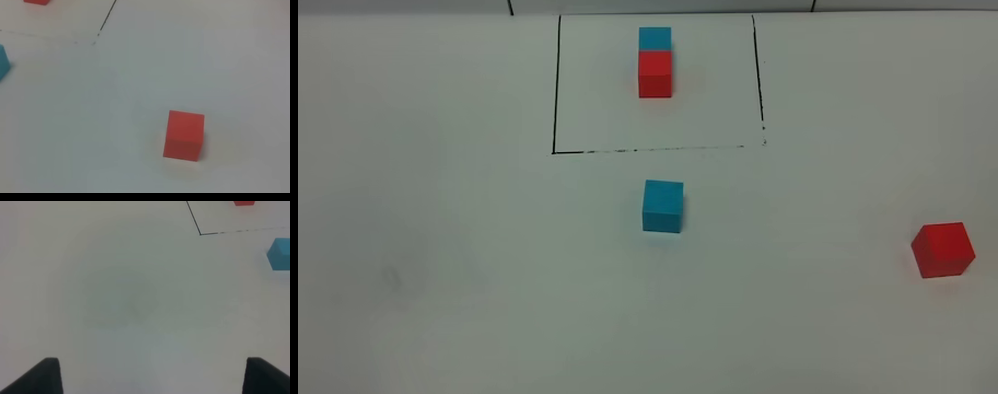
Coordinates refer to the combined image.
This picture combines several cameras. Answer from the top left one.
1. Does the width of the red cube at column 183, row 135 exceed 60 millimetres? Answer yes or no.
no
2. Please tell me the depth of the red cube at column 183, row 135 as seen from the camera. Roughly is fine. Don't use digits.
three hundred forty-seven millimetres
